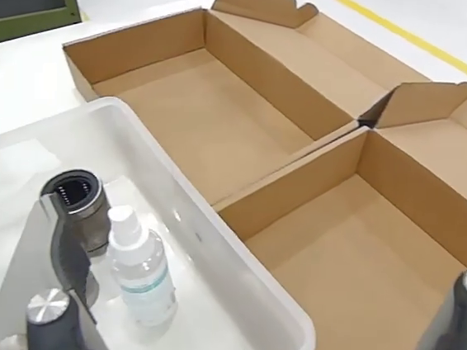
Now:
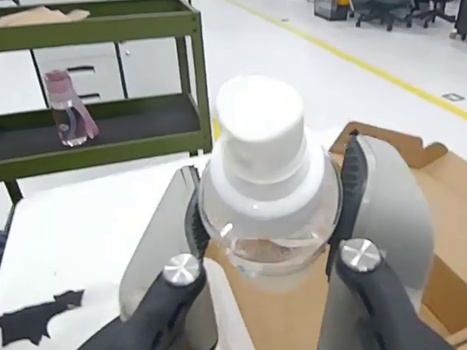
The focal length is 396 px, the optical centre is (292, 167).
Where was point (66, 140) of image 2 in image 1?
out of view
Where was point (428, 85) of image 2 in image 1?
out of view
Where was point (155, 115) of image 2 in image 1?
out of view
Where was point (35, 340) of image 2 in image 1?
out of view
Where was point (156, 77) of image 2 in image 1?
out of view
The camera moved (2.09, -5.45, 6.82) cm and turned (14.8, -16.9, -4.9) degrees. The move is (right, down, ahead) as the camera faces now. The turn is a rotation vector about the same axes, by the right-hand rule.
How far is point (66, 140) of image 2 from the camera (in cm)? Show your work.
Same point in image 1: out of view, so can't triangulate
Depth by eye ≈ 111.1 cm
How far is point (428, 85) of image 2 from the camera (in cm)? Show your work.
Same point in image 1: out of view, so can't triangulate
Depth by eye ≈ 258.0 cm
